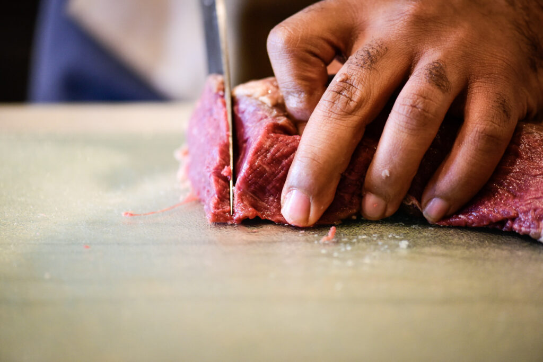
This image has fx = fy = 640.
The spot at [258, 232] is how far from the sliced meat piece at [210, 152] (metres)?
0.053 metres
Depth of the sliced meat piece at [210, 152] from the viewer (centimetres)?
30.6 centimetres
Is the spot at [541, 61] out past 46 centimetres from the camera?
no
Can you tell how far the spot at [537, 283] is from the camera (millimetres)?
239 millimetres
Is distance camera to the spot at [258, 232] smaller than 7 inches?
no
